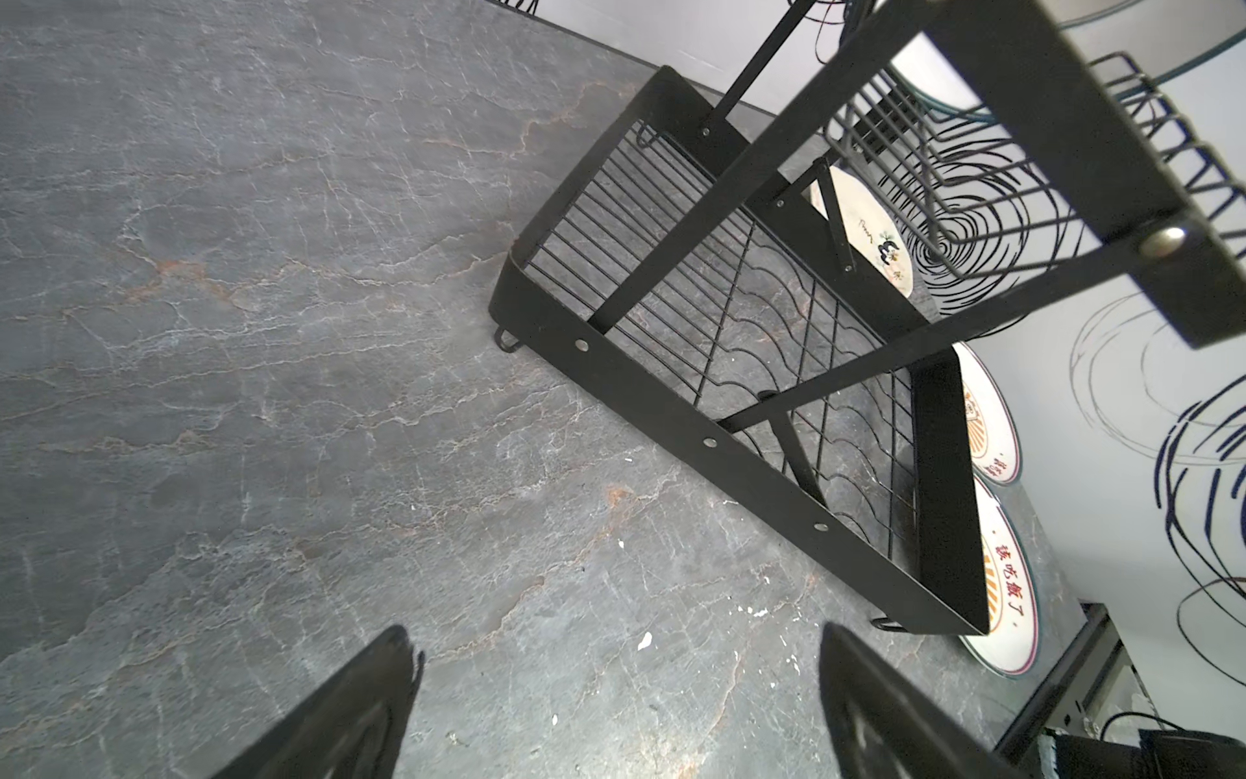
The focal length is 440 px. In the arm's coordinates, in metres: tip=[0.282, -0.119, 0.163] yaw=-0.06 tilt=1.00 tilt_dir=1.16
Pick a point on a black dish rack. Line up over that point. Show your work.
Black dish rack: pixel (698, 352)
Going straight down, the gripper lands at: (466, 633)
Offset right in the image ≈ 0.163 m
Offset up in the image ≈ 0.193 m
Image right, in the arm's axes = (cos(yaw), sin(yaw)) = (cos(-0.06), sin(-0.06)) = (0.998, -0.060)
Image up, in the arm's axes = (-sin(yaw), cos(yaw)) = (0.060, 0.998)
Move = offset right * image right + offset up * image up = 0.163 * (0.998, -0.060) + 0.193 * (0.060, 0.998) = (0.174, 0.183) m
New position = tip + move = (0.282, -0.119) + (0.174, 0.183) = (0.456, 0.064) m
Distance to move = sqrt(0.174^2 + 0.183^2) = 0.253 m
Already lined up (within 0.02 m)? 0.253 >= 0.02, so no
